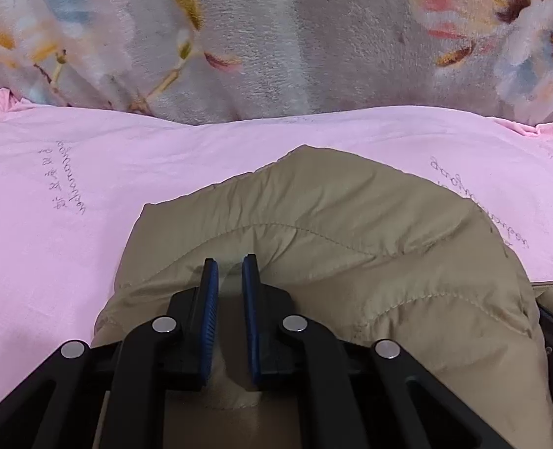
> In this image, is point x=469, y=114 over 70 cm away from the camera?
no
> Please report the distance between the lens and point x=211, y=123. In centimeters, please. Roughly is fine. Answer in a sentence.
In camera coordinates, point x=211, y=123 has a depth of 32 cm.
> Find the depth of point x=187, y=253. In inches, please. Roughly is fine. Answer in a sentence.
The depth of point x=187, y=253 is 5 in.
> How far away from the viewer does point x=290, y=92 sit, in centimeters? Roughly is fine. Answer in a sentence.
The depth of point x=290, y=92 is 29 cm.
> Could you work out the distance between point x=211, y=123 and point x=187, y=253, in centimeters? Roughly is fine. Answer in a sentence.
The real-world distance between point x=211, y=123 and point x=187, y=253 is approximately 23 cm.
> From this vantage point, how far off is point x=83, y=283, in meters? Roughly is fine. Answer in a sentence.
The depth of point x=83, y=283 is 0.16 m.
